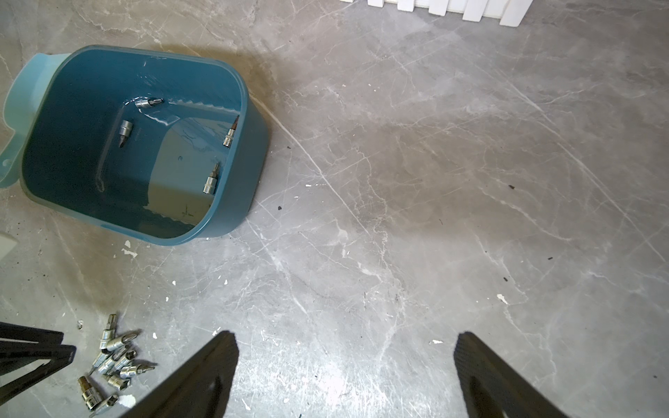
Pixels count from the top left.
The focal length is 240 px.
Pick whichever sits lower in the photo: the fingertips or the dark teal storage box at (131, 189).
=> In the photo, the fingertips appear lower than the dark teal storage box at (131, 189).
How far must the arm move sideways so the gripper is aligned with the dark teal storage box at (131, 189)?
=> I'd say 26.5 cm to the left.
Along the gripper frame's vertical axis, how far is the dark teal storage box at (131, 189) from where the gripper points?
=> It's 2.3 cm down.
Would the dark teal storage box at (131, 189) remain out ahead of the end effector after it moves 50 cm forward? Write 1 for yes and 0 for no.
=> 0
